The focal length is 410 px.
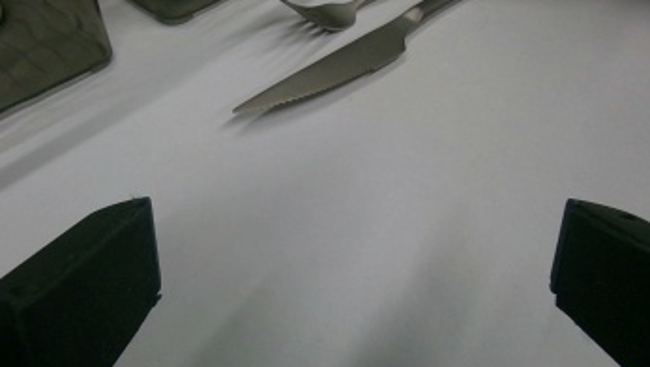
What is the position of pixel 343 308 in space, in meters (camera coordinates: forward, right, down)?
(0.129, 0.006, 0.040)

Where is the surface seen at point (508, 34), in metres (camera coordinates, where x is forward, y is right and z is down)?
(0.241, 0.108, -0.088)

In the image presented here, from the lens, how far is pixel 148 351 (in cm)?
11.3

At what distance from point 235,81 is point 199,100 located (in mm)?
19

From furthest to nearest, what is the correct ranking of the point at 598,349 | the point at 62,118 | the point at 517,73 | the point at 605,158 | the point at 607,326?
the point at 517,73, the point at 605,158, the point at 62,118, the point at 598,349, the point at 607,326

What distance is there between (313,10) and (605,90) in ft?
0.536

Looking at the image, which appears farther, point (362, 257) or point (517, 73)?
point (517, 73)

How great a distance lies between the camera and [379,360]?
0.398ft

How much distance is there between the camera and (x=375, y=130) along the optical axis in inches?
7.01

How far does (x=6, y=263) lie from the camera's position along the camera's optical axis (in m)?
0.122

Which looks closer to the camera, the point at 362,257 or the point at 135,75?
the point at 362,257

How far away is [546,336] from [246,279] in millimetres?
99

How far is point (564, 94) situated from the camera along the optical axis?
213 mm

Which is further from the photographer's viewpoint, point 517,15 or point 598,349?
point 517,15

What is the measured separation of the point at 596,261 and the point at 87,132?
0.168 metres

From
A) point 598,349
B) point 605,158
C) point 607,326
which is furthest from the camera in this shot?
point 605,158

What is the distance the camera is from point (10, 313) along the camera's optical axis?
0.166ft

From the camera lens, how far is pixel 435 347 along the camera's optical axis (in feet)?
0.413

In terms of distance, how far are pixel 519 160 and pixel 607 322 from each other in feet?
0.380

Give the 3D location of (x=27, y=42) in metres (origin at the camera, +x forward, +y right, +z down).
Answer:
(0.147, -0.110, -0.052)

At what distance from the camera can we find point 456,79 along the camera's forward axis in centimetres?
20.8

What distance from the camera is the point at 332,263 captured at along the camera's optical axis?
0.453ft
